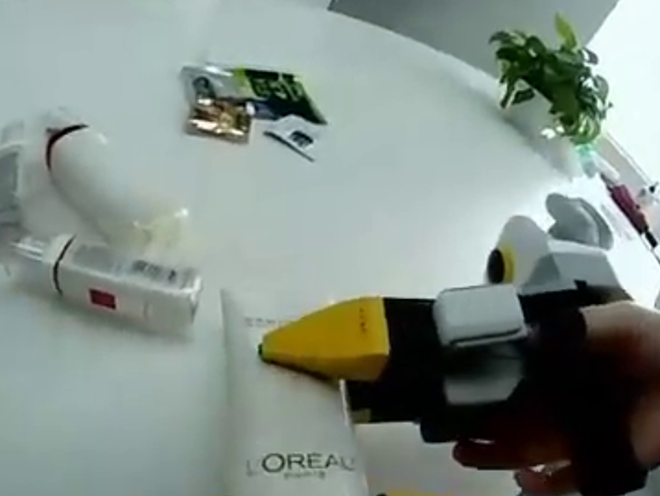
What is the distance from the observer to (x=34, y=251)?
6.85 inches

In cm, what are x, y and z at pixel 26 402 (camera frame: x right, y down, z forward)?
(-15.2, 7.0, 13.9)

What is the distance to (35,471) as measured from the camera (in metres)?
0.120

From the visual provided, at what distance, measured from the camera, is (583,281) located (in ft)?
0.511

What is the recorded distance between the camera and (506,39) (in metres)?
0.895

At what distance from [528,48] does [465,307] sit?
1.057 meters

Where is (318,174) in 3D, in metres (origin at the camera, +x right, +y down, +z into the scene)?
(-0.011, -0.070, 0.361)

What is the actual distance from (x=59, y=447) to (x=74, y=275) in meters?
0.089

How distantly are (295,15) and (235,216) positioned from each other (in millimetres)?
800

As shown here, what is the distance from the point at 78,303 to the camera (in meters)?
0.186

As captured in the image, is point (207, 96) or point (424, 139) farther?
point (424, 139)

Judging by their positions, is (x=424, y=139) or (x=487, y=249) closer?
(x=487, y=249)

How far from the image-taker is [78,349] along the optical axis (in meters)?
0.171

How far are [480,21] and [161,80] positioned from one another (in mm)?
2810

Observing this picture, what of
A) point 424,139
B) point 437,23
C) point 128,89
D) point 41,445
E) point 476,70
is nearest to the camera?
point 41,445

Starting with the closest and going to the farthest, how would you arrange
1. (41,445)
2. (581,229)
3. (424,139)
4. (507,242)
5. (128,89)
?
(41,445) < (581,229) < (507,242) < (128,89) < (424,139)

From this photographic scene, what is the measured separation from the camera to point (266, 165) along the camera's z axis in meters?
0.341

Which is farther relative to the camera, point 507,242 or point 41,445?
point 507,242

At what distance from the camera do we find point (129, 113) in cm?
32.6

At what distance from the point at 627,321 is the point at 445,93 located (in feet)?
2.639

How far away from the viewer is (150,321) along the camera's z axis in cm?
19.3

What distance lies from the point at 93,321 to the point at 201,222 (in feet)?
0.351

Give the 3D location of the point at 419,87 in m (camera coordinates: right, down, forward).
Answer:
(0.185, -0.338, 0.748)
